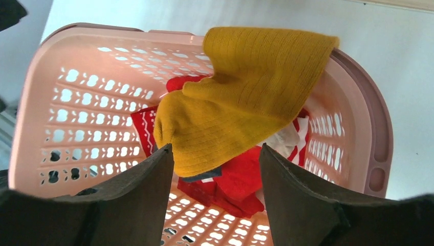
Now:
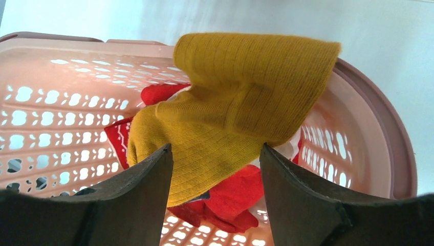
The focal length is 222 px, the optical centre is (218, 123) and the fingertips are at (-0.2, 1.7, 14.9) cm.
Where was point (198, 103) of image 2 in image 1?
[219, 84]
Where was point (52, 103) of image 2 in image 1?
[92, 86]
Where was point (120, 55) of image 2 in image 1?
[157, 43]
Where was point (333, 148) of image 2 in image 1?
[332, 132]
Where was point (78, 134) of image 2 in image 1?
[109, 116]
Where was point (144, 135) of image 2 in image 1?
[170, 114]
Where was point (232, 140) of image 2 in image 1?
[244, 123]
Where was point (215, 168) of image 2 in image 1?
[228, 146]
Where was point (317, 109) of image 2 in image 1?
[321, 97]
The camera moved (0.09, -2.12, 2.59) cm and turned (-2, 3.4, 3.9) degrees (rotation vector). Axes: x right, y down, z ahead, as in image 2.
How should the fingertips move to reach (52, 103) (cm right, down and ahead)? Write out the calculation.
Match in image 1: (92, 86)
Lens distortion: small
With the camera's turn undone = (92, 86) rotated by (2, -3.4, -3.9) degrees = (71, 86)
Parallax in x = 71 − 52 = 19 px
Pixels from centre = 71 − 218 = -147 px
Depth = (focal length × move right − pixels from centre × move ahead) ÷ parallax = (222 × 0.09 − (-147) × 2.59) ÷ 19 = (19.98 − (-380.73)) ÷ 19 = 400.71 ÷ 19 = 21.1 cm
Right of the camera ≈ -16.1 cm
Down from the camera ≈ -1.9 cm
Offset = (right, down, depth) − fingertips = (-16.1, -1.9, 21.1) − (-0.2, 1.7, 14.9) = (-15.9, -3.6, 6.2) cm
Between the fingers? no
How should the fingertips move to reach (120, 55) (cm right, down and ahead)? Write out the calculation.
Match in image 1: (157, 43)
Lens distortion: small
With the camera's turn undone = (157, 43) rotated by (2, -3.4, -3.9) degrees = (136, 37)
Parallax in y = 37 − 55 = -18 px
Pixels from centre = 37 − 123 = -86 px
Depth = (focal length × move down − pixels from centre × move ahead) ÷ parallax = (222 × (-2.12) − (-86) × 2.59) ÷ (-18) = (-470.64 − (-222.74)) ÷ (-18) = -247.9 ÷ (-18) = 13.8 cm
Right of the camera = (x − centre x) × depth ÷ focal length = (120 − 218) × 13.8 ÷ 222 = -6.1 cm
Down from the camera = (y − centre y) × depth ÷ focal length = (55 − 123) × 13.8 ÷ 222 = -4.2 cm
Offset = (right, down, depth) − fingertips = (-6.1, -4.2, 13.8) − (-0.2, 1.7, 14.9) = (-5.9, -5.9, -1.1) cm
Between the fingers? no
